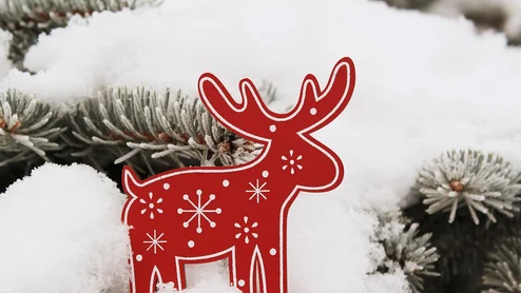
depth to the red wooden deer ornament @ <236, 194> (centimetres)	32.9
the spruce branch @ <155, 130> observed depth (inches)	13.3
